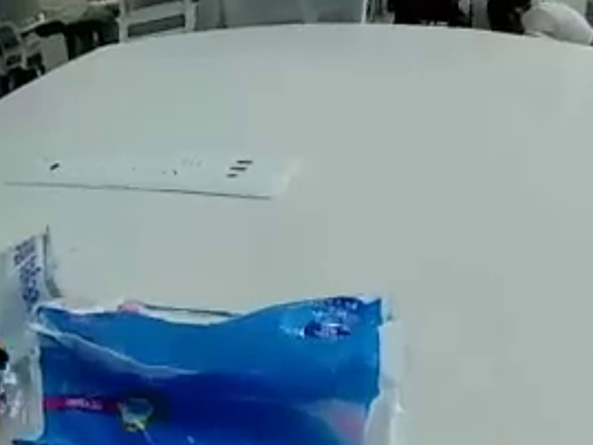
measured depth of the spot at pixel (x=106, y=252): 0.281m
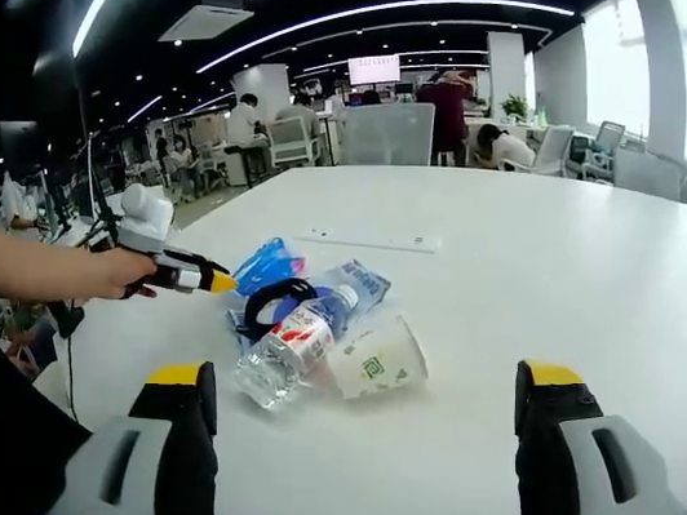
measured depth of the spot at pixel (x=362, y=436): 0.231m
